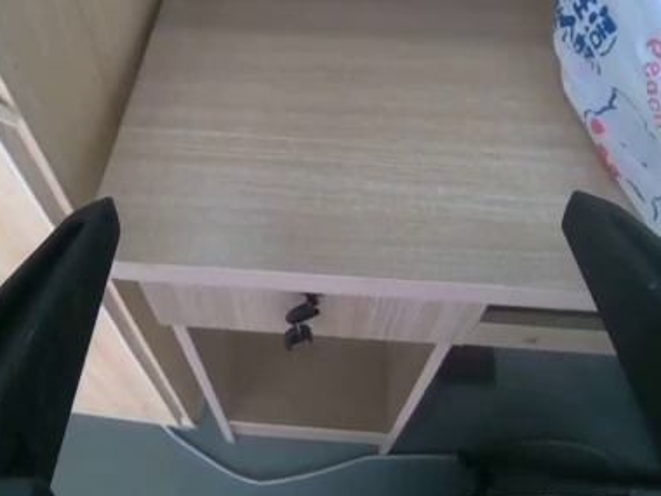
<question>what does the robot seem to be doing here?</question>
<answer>It looks like the gripper is approaching the desk drawer, maybe to open or unlock it, but it hasn't touched anything yet.</answer>
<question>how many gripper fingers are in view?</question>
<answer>Two black gripper fingers are visible, one on each side.</answer>
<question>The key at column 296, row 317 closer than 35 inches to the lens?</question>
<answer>yep</answer>
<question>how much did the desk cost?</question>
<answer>can't tell from a photo</answer>
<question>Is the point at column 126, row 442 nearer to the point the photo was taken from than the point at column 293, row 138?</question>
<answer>nope</answer>
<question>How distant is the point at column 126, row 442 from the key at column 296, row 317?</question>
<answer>approximately 28 inches</answer>
